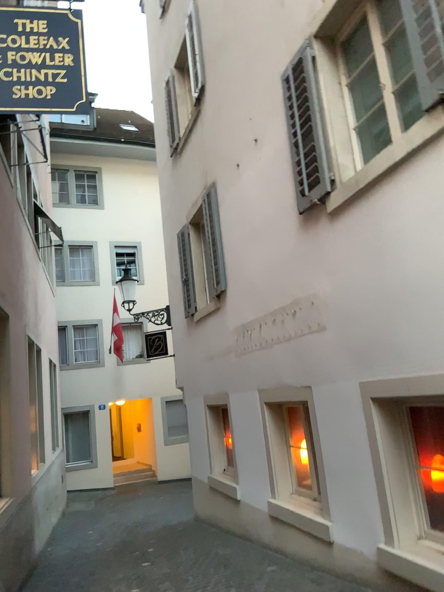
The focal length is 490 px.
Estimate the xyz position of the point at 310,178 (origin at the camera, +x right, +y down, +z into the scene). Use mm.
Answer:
(761, -955, 4227)

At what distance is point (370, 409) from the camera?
362cm

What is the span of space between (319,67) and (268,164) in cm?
108

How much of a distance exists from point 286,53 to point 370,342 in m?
2.79

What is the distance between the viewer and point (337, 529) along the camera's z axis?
4.13m

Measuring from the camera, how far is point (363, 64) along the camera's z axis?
13.0ft

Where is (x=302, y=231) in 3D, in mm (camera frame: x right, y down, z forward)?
(743, -529, 4477)

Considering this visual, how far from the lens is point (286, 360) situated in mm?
4891

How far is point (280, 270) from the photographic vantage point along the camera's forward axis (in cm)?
487

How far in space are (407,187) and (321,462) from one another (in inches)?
100

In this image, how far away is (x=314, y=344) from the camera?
14.5ft

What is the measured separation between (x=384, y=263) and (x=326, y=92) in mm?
1643

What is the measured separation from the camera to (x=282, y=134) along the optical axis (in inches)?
185

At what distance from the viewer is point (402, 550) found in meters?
3.41

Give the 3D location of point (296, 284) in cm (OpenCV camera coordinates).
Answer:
(70, -5, 461)

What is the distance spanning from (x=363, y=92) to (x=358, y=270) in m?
1.46

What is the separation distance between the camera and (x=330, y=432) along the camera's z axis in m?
4.20
